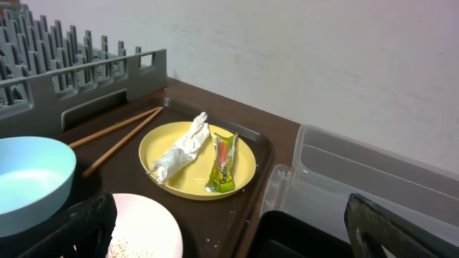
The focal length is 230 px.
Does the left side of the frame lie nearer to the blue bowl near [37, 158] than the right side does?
yes
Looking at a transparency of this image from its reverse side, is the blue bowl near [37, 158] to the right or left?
right
